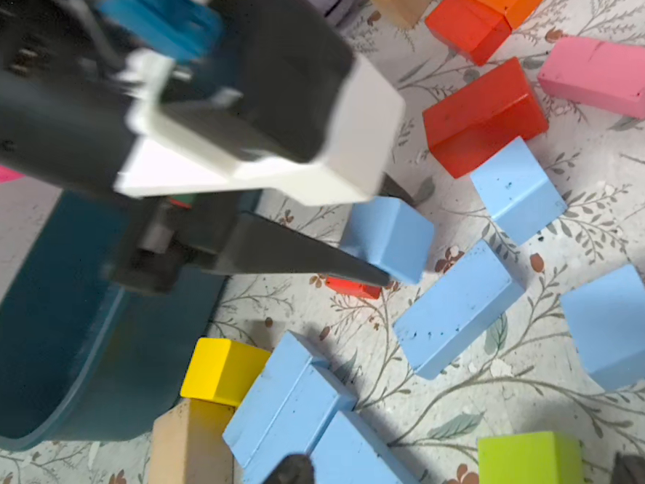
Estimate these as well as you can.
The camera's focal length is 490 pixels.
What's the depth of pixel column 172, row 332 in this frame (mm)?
~343 mm
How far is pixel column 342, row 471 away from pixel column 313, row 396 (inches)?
~1.5 in
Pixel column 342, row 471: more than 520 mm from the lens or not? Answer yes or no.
No
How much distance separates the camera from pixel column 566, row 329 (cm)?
~19.2 cm
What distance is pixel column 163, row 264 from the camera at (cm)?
~21.2 cm
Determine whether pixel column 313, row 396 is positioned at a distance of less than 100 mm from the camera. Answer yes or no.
No
